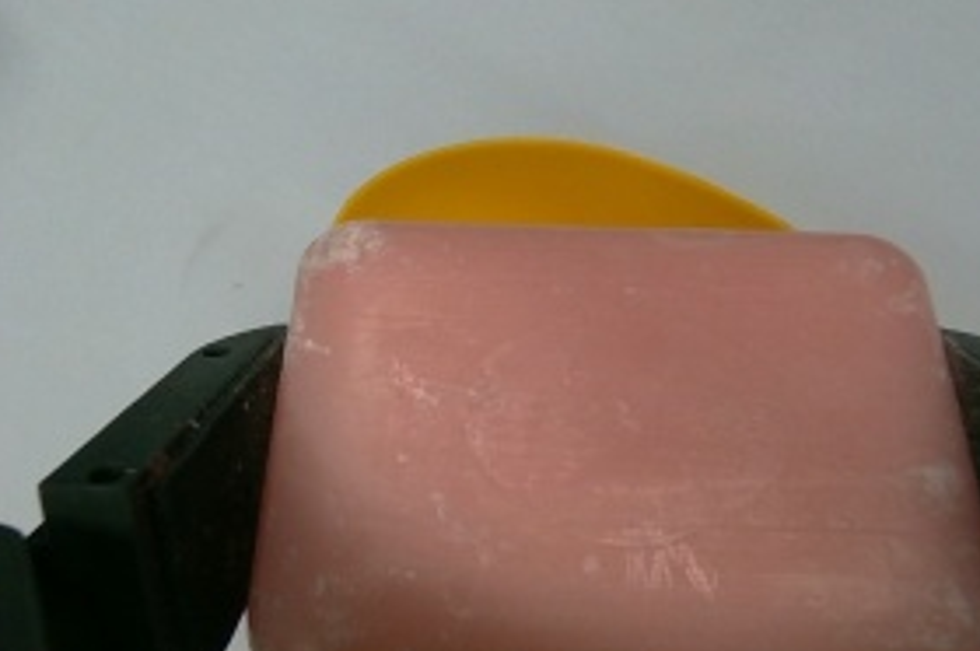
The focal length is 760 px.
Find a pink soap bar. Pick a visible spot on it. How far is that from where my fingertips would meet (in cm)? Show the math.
Where the fingertips would meet: pixel (601, 383), depth ≈ 11.2 cm
Pink soap bar: pixel (621, 491), depth ≈ 7.6 cm
Ahead = object depth − fingertip depth = 7.6 − 11.2 = -3.6 cm
Right of the fingertips ≈ -0.1 cm
Down from the fingertips ≈ 0.9 cm
Distance = √(ahead² + right² + down²) = √((-3.6)² + (-0.1)² + 0.9²) = 3.7 cm
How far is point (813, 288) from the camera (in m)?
0.09
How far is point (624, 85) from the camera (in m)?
0.21
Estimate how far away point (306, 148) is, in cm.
22.5
